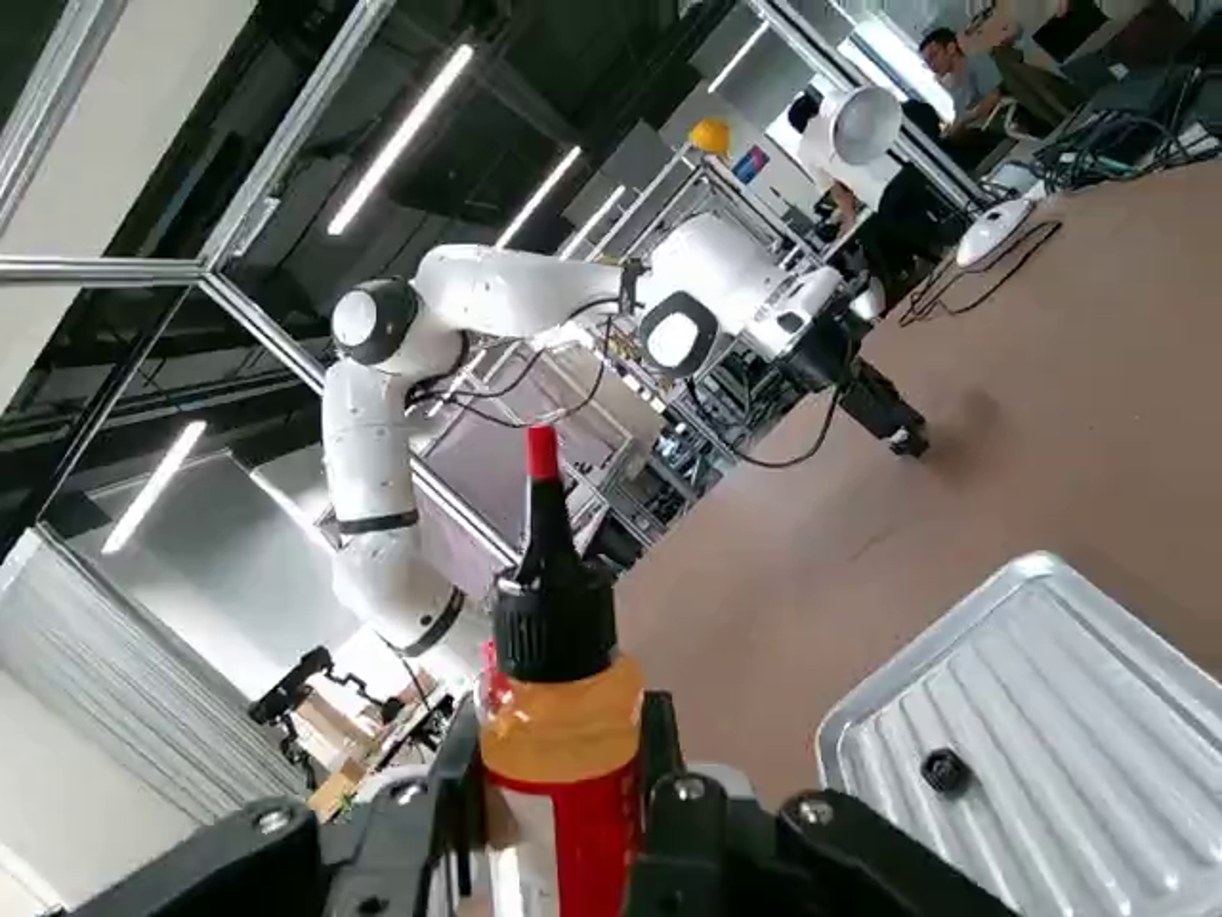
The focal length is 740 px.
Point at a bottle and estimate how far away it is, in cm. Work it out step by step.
Pixel: (562, 696)
Endpoints: (487, 672), (640, 672)
Size in the image = 640 - 487 = 153 px
Actual size ≈ 2.7 cm
Depth = focal length * actual size / size in the image = 740 * 2.7 / 153 = 13.1 cm
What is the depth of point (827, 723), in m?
0.507
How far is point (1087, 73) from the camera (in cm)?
112.3
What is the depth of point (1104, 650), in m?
0.370
